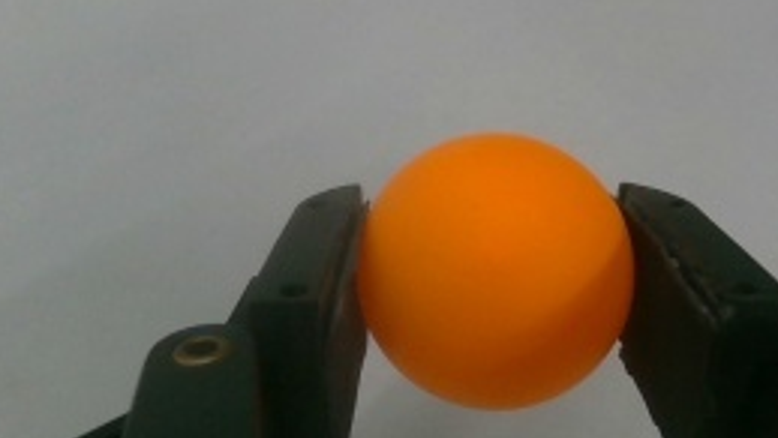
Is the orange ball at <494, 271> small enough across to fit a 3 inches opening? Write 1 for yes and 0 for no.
1
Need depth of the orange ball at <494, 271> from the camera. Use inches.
2.8
